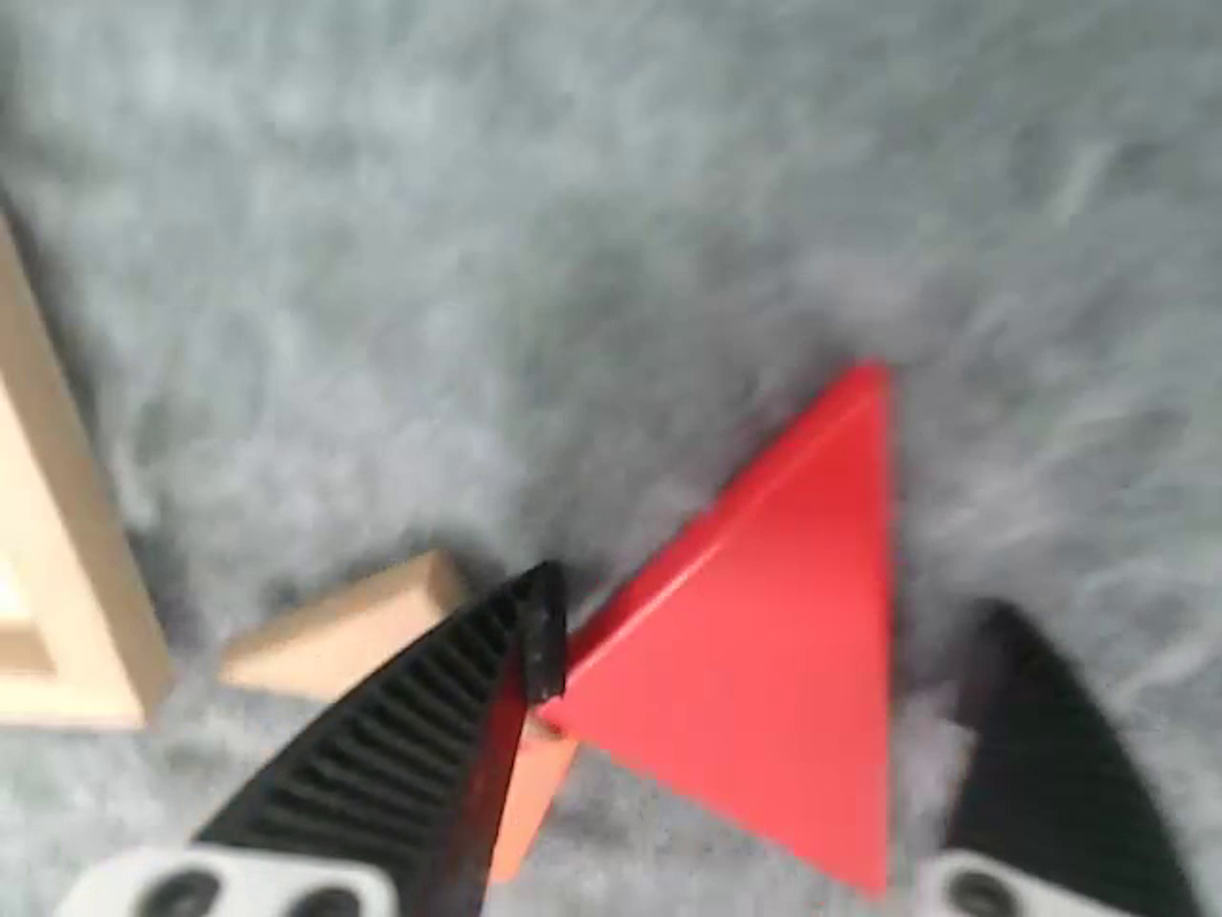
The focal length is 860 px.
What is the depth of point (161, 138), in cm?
8.7
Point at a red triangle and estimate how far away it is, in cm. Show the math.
Pixel: (728, 677)
Opposite edges: (591, 626), (889, 629)
Size in pixels = √((889 − 591)² + (629 − 626)²) = 298 px
True size ≈ 3.8 cm
Distance = focal length × true size ÷ size in pixels = 860 × 3.8 ÷ 298 = 11.0 cm
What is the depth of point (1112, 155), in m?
0.084
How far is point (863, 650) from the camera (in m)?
0.107
